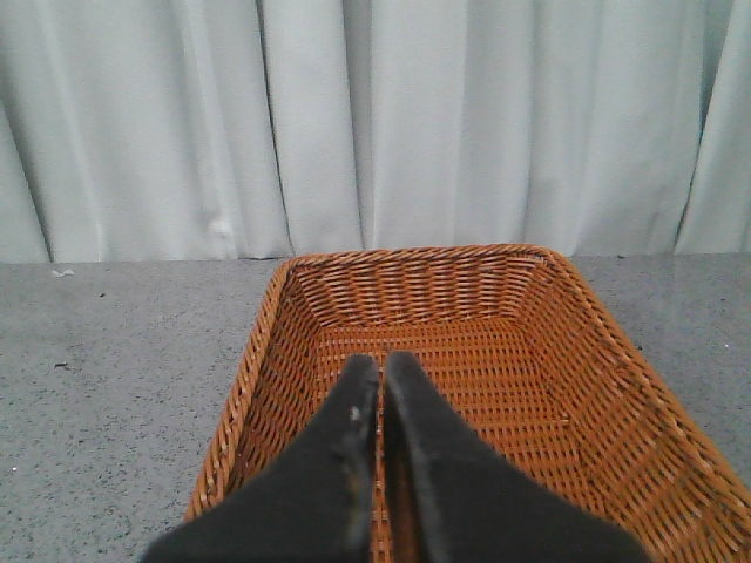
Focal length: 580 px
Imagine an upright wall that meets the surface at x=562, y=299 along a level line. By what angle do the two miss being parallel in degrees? about 23°
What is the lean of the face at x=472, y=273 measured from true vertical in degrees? about 13°
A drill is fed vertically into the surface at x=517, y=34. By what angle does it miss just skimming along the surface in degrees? about 1°
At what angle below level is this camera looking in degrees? about 26°
